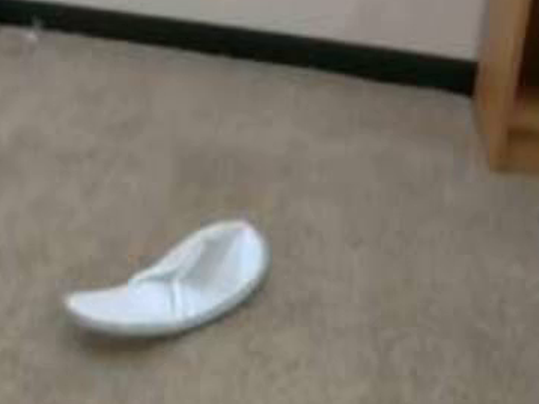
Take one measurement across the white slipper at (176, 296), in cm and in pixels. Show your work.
True span ≈ 7.8 cm
Edges: (159, 262), (192, 328)
Apparent span = √((192 - 159)² + (328 - 262)²) = 74 px
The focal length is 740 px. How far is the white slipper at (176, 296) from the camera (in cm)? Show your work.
Depth = focal length · true span / apparent span = 740 · 7.8 / 74 = 78.0 cm
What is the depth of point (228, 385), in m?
0.717
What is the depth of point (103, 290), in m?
0.831
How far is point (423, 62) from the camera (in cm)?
142.0
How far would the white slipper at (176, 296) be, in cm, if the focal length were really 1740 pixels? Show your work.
Depth = focal length · true span / apparent span = 1740 · 7.8 / 74 = 183.4 cm
